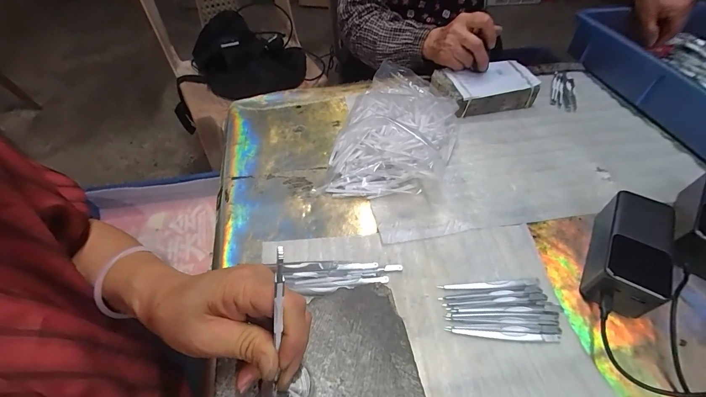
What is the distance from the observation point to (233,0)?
0.939 m

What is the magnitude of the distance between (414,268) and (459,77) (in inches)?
14.29

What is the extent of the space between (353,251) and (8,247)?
0.285 metres

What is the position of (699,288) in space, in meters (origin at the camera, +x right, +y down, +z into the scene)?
(0.372, 0.096, 0.334)

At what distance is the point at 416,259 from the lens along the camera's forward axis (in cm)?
35.7

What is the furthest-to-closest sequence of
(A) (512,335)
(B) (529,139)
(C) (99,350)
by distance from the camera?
(B) (529,139), (A) (512,335), (C) (99,350)

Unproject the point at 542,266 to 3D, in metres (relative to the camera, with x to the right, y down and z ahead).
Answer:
(0.215, 0.077, 0.353)

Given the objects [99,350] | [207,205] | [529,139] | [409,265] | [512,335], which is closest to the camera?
[99,350]

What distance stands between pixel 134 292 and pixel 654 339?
1.536ft

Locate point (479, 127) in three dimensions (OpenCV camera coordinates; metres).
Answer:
(0.209, -0.117, 0.514)

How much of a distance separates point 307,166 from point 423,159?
0.546 feet

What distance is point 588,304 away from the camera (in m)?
0.329

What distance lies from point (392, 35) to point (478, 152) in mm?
305

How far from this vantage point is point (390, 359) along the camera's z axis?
0.241 metres

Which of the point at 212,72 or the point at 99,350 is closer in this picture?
the point at 99,350

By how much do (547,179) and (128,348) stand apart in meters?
0.513

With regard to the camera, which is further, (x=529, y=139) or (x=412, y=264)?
(x=529, y=139)

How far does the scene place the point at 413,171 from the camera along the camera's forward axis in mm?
412

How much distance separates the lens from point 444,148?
0.444 m

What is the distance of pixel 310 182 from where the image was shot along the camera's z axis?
0.437 meters

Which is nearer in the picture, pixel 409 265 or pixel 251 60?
pixel 409 265

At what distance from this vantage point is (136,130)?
4.781ft

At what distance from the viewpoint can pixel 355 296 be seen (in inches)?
10.80
